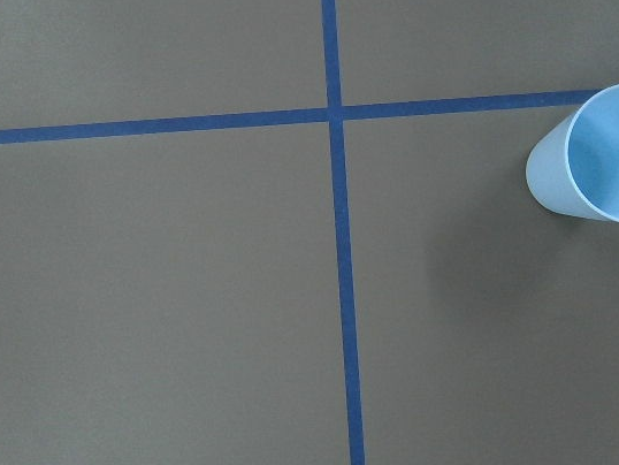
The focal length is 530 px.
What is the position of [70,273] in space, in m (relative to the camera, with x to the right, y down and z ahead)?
(-0.171, 0.029, 0.379)

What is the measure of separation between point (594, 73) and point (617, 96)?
3.30 inches

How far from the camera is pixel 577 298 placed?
37.5cm

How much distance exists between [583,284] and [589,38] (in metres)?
0.173

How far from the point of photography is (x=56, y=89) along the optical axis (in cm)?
38.1

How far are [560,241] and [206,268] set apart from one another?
0.249 m

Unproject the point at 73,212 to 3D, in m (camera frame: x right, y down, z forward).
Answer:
(-0.169, -0.014, 0.379)

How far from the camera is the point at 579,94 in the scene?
37.8 centimetres

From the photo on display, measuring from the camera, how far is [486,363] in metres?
0.374

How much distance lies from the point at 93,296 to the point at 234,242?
0.353ft

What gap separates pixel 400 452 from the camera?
14.73 inches

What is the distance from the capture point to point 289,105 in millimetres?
379

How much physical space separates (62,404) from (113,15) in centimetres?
28.2

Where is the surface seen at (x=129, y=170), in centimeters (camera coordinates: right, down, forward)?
(-12.9, -4.4, 37.9)

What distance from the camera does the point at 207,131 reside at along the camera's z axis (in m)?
0.379

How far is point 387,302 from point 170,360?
0.158 m

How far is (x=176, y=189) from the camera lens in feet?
1.241

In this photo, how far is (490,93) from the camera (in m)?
0.377
